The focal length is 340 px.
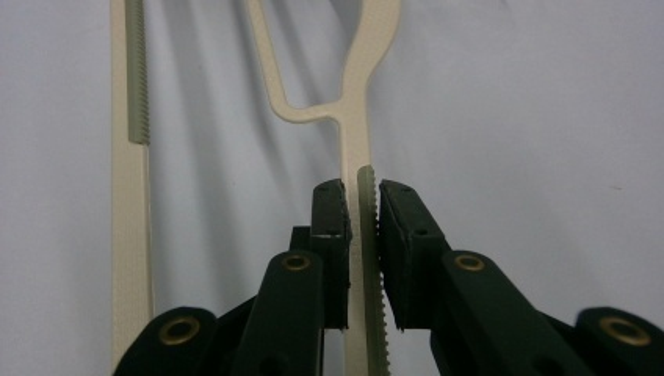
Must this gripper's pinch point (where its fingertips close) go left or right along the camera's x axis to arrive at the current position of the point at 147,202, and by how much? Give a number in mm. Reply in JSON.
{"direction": "left", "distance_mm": 61}

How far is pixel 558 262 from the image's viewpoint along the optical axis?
0.151 m

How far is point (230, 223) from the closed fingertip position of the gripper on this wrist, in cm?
5.9

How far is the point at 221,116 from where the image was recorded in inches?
6.14

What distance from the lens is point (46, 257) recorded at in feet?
0.426

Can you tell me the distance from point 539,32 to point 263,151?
171 millimetres

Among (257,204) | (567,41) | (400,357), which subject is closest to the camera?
(400,357)

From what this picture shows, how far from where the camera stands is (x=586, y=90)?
0.602 ft

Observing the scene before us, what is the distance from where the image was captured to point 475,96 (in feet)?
0.572

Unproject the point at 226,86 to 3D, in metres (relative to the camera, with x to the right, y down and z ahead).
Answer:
(-0.050, -0.048, 0.161)

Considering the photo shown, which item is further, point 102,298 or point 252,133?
point 252,133

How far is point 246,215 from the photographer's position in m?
0.143

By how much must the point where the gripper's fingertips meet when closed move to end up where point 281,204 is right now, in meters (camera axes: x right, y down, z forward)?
(-0.030, 0.001, 0.034)

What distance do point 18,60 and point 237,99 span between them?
0.100 meters

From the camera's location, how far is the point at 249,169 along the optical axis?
0.490ft

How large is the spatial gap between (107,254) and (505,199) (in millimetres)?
172

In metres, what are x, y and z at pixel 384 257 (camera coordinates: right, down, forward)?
(0.013, 0.018, 0.086)

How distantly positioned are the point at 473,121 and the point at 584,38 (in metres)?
0.096

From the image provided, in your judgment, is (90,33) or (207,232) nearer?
(207,232)

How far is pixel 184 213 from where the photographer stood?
0.140m

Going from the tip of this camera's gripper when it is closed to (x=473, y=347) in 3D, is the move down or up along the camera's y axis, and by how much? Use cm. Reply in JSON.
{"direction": "down", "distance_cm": 1.8}

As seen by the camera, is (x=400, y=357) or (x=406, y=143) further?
(x=406, y=143)

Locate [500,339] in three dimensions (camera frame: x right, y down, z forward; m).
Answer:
(0.024, 0.022, 0.048)

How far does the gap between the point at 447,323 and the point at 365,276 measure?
0.085 ft

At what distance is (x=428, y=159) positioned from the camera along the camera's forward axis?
16.0 centimetres

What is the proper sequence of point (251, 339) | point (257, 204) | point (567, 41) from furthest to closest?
point (567, 41), point (257, 204), point (251, 339)

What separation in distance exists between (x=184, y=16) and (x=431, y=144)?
13.9 centimetres
